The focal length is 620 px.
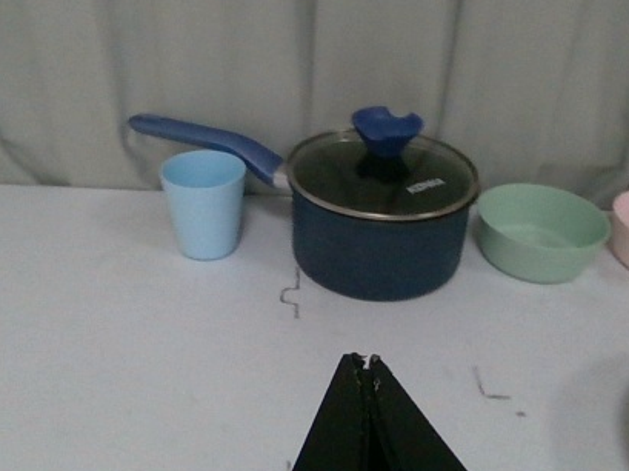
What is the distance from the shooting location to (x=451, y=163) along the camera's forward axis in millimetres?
550

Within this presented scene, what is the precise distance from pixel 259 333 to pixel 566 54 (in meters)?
0.37

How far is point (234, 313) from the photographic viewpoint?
0.52 meters

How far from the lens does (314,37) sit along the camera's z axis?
557mm

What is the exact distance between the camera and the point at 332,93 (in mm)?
585

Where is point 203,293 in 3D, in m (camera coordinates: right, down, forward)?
(-0.098, 0.051, 0.541)

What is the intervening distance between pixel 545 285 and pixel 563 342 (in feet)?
0.24

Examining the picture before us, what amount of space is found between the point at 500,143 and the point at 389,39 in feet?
0.53

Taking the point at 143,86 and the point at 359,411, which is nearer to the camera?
the point at 359,411

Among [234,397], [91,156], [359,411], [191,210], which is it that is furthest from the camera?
[91,156]

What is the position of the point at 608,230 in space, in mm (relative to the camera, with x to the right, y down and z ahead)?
(267, -5, 565)

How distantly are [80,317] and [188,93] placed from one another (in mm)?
232

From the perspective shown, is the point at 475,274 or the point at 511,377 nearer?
the point at 511,377

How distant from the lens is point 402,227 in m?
0.49

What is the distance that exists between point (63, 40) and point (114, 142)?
0.11 m

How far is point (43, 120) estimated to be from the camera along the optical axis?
620 millimetres

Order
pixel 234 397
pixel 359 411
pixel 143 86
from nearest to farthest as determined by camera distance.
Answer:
pixel 359 411
pixel 234 397
pixel 143 86

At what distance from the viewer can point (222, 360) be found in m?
0.47

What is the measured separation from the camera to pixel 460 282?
1.860 ft

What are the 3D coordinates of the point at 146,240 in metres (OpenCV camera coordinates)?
(-0.166, 0.005, 0.602)

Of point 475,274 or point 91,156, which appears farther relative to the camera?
point 91,156

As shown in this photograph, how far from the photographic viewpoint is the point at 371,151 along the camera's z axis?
1.746ft

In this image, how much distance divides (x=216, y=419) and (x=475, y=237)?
12.93 inches
